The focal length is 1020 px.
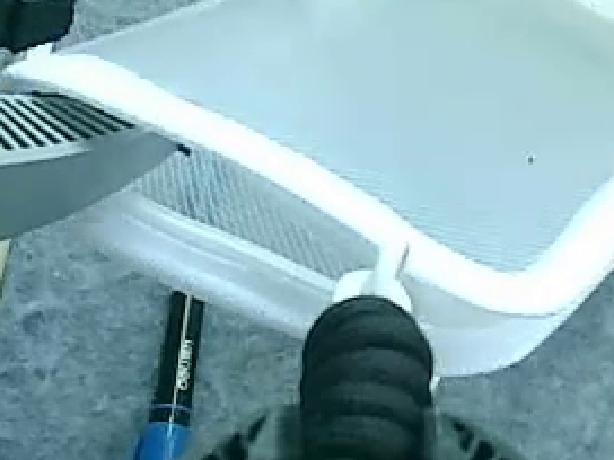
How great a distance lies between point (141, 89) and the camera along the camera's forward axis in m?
0.22

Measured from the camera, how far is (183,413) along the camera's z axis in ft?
0.93

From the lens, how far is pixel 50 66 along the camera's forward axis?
0.22 m

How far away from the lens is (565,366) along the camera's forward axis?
295 millimetres

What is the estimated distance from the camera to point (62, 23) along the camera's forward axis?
0.24 meters

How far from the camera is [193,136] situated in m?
0.21

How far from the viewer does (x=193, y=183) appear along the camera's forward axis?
22.0 centimetres
